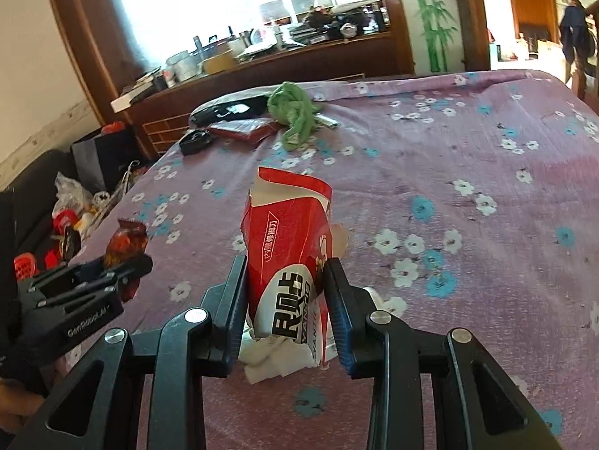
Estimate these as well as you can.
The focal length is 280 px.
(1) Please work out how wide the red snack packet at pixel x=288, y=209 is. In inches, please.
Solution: 1.1 in
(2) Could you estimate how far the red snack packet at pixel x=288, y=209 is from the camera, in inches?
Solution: 4.3 in
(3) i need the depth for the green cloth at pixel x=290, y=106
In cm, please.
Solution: 43.4 cm
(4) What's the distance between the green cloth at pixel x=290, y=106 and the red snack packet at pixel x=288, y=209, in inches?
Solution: 14.0 in
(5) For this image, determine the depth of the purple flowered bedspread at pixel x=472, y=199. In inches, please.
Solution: 8.8 in
